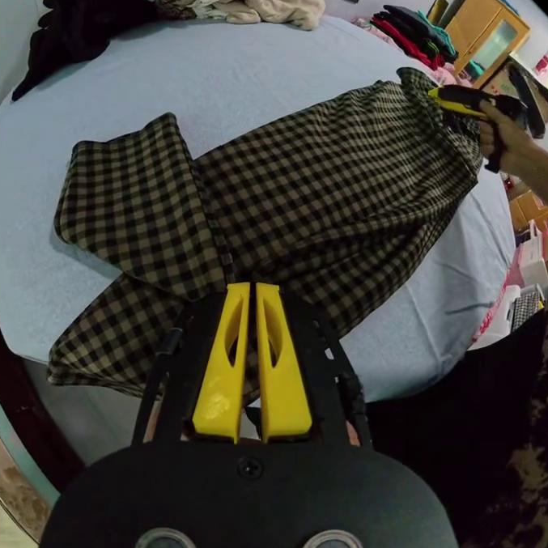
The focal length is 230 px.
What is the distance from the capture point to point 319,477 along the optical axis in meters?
0.04

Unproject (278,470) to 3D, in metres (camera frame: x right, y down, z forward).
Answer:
(0.002, 0.047, 0.042)

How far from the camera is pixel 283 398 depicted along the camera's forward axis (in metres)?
0.07

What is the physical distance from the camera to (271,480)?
0.04m

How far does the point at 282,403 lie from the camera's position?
65mm

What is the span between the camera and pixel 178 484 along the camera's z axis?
0.118ft

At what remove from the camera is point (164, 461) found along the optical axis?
0.04 m

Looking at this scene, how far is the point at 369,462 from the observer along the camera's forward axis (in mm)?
44

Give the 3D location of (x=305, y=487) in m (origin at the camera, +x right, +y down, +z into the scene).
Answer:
(0.009, 0.050, 0.039)

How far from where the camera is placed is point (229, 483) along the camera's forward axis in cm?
3.8

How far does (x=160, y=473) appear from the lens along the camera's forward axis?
3.7 centimetres

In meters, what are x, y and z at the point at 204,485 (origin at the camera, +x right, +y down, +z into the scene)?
(-0.015, 0.049, 0.037)
